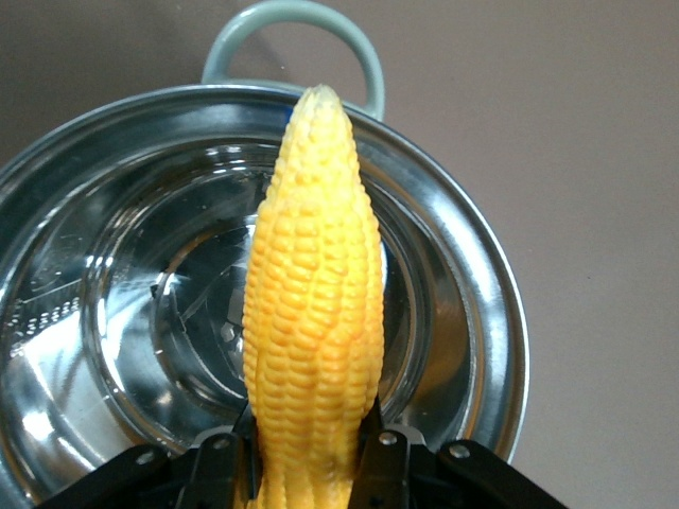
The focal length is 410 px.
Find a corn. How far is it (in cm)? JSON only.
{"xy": [314, 287], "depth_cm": 10.9}
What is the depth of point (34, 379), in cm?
17.1
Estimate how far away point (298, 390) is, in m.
0.11
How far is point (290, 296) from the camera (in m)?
0.11
